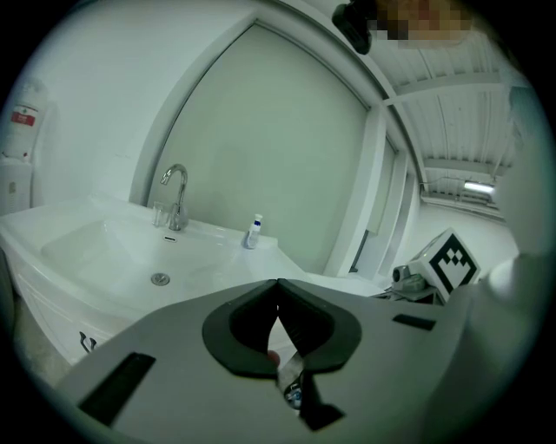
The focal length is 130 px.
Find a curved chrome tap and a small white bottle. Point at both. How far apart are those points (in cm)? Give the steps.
Curved chrome tap: at (176, 222), depth ≈ 45.3 cm
Small white bottle: at (252, 236), depth ≈ 58.4 cm
Difference in the image plane ≈ 29.7 cm
Depth difference = 58.4 - 45.3 = 13.1 cm
Distance = sqrt(difference in the image plane^2 + depth difference^2) = sqrt(29.7^2 + 13.1^2) = 32.5 cm
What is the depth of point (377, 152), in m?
1.072
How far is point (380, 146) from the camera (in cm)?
109.1
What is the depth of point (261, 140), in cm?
73.0
